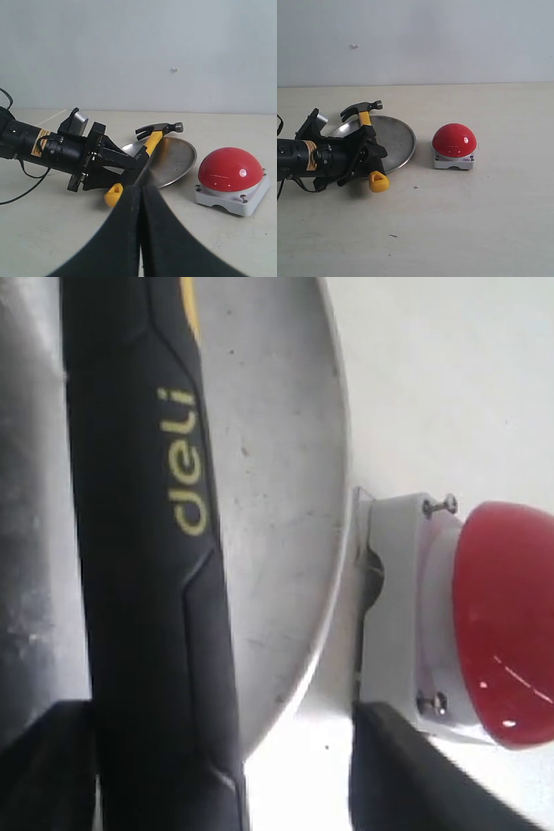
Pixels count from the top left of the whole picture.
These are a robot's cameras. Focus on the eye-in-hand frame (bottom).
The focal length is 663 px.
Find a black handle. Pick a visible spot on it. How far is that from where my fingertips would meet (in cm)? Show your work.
Where the fingertips would meet: pixel (231, 748), depth: about 12.0 cm
Black handle: pixel (150, 546), depth: about 10.3 cm
Ahead = object depth - fingertip depth = 10.3 - 12.0 = -1.7 cm
Right of the fingertips: about -1.3 cm
Down from the fingertips: about -3.6 cm
Straight-line distance = sqrt(ahead^2 + right^2 + down^2) = sqrt((-1.7)^2 + (-1.3)^2 + (-3.6)^2) = 4.2 cm
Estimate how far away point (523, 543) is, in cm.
22.4
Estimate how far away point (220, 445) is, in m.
0.187
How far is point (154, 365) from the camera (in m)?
0.105
